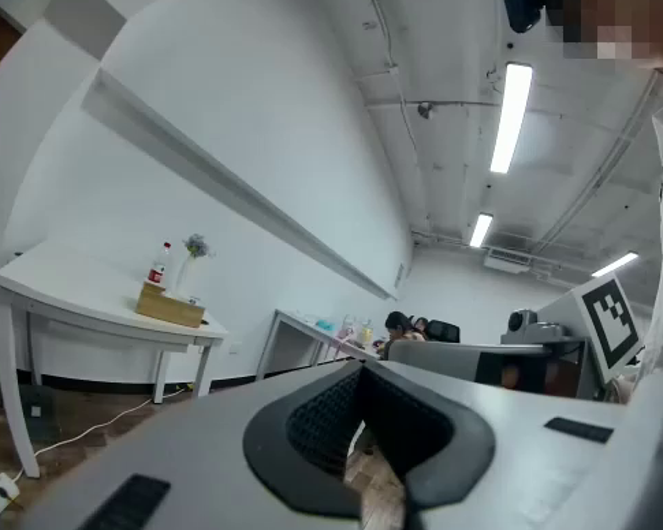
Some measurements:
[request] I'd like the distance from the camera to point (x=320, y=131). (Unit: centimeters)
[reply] 155.7
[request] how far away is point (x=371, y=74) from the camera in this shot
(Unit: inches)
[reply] 61.4
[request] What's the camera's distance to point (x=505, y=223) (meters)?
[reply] 3.090
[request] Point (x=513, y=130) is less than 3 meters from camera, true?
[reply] Yes
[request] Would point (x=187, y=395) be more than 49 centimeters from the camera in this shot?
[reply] Yes
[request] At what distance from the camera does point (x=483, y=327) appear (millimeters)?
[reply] 3762
